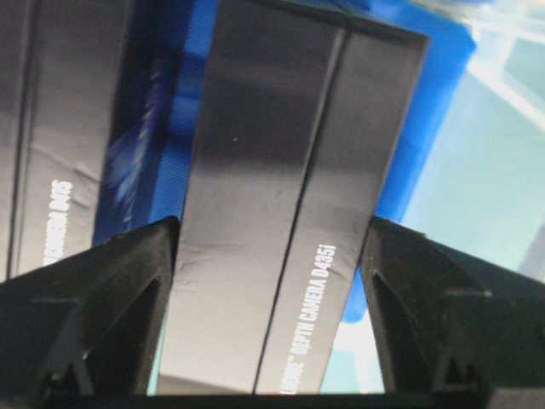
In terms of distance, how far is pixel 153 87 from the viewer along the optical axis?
19.3cm

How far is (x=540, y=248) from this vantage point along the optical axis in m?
0.140

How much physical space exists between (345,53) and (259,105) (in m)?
0.022

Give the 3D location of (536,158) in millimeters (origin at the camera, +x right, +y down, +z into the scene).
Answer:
(72, -15, 148)

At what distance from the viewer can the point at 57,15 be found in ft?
0.438

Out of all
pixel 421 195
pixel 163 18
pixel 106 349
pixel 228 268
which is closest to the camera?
pixel 106 349

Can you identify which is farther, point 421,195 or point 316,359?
point 421,195

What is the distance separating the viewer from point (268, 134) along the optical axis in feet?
0.423

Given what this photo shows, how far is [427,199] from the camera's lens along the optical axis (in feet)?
0.704

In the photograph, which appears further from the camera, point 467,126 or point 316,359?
point 467,126

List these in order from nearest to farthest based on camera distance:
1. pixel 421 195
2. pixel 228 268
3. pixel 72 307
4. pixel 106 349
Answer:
pixel 72 307, pixel 106 349, pixel 228 268, pixel 421 195

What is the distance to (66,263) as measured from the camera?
113 mm

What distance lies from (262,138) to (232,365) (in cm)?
7.1

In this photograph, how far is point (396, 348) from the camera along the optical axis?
0.414 ft

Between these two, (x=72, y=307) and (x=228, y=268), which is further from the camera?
(x=228, y=268)

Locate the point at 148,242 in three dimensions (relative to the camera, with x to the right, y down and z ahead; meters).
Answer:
(-0.028, 0.007, 0.131)

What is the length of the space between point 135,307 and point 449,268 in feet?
0.234

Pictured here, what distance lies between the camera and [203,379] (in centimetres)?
16.4

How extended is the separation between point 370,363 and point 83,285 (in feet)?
0.561

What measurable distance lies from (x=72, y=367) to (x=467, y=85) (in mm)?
167

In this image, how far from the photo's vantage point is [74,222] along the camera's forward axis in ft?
0.514

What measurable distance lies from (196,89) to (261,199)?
10.8 centimetres

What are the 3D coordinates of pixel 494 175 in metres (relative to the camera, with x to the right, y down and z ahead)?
(0.069, -0.011, 0.170)
